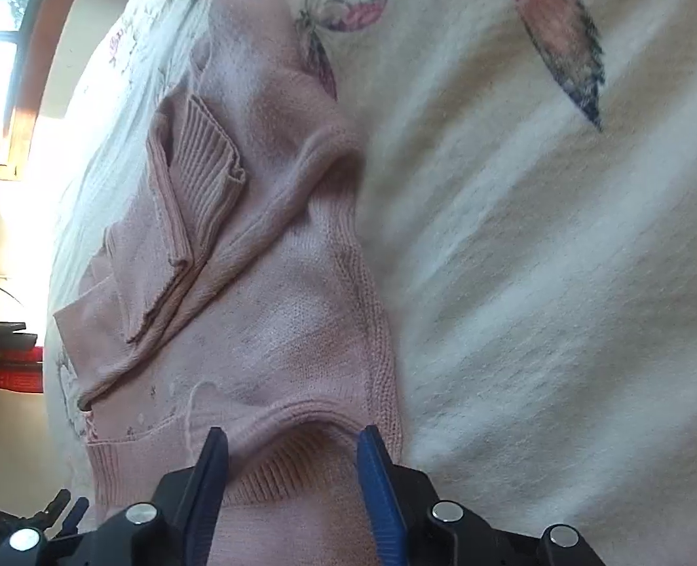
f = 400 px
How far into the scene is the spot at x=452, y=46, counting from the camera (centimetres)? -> 12.9 cm
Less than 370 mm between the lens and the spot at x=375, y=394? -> Yes
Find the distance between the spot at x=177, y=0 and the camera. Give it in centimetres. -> 40.8 cm
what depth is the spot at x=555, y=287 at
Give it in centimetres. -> 11.0 cm
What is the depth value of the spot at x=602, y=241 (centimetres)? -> 10.0 cm
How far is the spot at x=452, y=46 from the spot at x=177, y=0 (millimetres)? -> 482 mm
